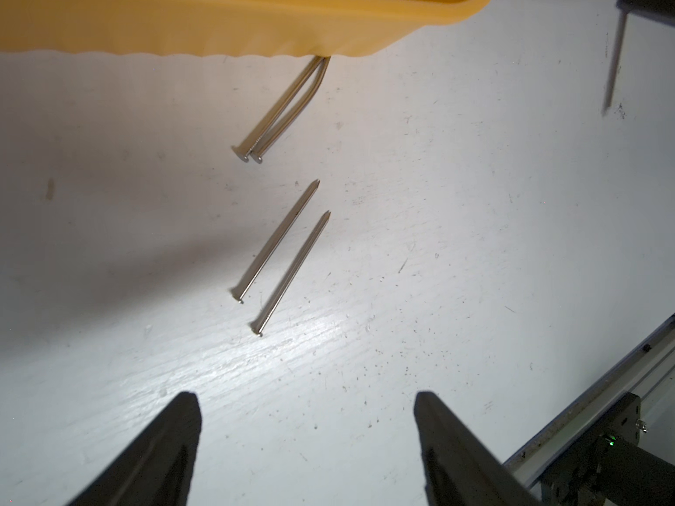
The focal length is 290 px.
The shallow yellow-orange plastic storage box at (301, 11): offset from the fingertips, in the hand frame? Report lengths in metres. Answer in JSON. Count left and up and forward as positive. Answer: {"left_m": 0.00, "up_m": 0.11, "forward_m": 0.05}
